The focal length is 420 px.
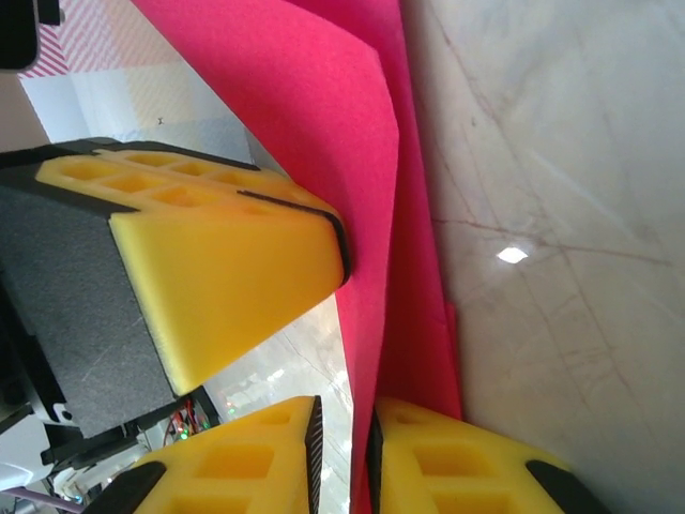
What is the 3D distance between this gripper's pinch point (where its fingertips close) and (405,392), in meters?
0.016

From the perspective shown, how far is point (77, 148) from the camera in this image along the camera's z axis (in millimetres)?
101

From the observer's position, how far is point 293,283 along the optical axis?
7.9 cm

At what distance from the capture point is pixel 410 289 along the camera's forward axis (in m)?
0.074

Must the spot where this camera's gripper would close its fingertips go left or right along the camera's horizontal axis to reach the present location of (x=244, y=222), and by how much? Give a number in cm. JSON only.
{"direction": "left", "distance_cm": 1.8}

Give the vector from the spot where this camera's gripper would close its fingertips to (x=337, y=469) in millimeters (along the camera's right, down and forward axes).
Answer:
(-1, 42, 59)

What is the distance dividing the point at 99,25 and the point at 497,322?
29.4cm

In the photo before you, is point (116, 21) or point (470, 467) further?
point (116, 21)

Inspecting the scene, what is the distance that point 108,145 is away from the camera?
0.357ft

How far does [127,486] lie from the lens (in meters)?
0.058

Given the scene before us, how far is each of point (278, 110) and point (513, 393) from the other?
66mm

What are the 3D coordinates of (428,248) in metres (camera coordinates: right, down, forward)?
(0.015, -0.002, 0.068)

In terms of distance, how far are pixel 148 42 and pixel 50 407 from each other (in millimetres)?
146

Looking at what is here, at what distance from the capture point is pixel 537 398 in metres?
0.062

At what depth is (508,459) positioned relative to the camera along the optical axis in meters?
0.063

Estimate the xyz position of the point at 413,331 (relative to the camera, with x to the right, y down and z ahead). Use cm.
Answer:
(1.4, 1.3, 7.7)

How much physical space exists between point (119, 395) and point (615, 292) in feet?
0.281

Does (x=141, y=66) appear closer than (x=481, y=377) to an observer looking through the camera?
No

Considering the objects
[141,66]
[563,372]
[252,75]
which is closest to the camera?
[563,372]

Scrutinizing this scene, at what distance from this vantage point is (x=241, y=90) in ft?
0.292

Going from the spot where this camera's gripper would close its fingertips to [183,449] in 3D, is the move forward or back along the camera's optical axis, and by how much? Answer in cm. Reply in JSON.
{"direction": "back", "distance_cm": 2.5}

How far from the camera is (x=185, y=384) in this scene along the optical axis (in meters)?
0.076

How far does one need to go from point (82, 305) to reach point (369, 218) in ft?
0.178

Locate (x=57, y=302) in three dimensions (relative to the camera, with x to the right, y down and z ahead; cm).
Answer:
(-5.2, 0.8, 7.8)

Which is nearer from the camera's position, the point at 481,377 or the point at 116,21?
the point at 481,377

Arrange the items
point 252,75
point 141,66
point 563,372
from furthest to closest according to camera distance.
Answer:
point 141,66 > point 252,75 > point 563,372

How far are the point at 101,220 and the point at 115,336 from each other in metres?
0.022
